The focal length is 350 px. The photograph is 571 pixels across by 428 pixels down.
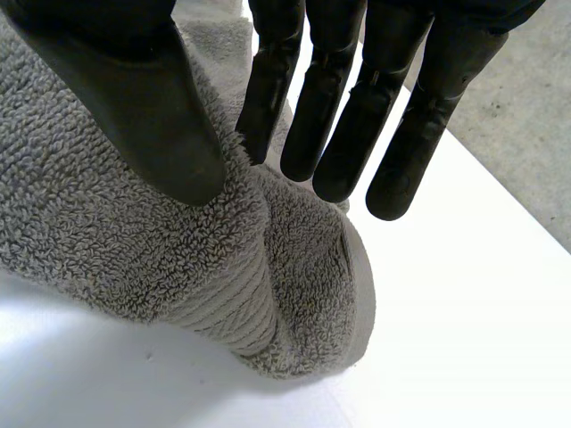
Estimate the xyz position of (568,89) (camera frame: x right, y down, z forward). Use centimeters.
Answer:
(41.0, -17.4, 49.9)

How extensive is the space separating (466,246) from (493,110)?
0.887ft

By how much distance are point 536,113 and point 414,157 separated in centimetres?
55.4

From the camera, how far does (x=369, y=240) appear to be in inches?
14.96

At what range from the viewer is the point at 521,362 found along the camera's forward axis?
36.5 centimetres

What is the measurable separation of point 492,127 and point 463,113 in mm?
51

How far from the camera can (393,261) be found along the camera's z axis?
378 millimetres

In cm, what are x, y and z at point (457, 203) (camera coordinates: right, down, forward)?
(23.8, -1.0, 47.6)

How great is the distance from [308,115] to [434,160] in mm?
430

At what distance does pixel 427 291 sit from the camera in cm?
37.3

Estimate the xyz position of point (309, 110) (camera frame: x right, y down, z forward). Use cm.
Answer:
(1.1, -4.0, 13.9)

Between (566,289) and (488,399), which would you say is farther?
(566,289)

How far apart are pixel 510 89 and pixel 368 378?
50.0cm

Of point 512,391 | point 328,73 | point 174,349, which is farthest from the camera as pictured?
point 512,391

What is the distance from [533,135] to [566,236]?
0.166 metres

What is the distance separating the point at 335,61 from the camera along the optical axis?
5.18 inches

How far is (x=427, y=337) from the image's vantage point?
1.124 feet

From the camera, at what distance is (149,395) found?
24.4cm

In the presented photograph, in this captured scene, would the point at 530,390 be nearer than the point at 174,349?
No

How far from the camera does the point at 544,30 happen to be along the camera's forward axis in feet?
1.645

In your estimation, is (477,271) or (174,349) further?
(477,271)

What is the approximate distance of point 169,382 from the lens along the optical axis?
252mm

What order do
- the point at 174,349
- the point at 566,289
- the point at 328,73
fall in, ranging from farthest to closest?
the point at 566,289 > the point at 174,349 > the point at 328,73
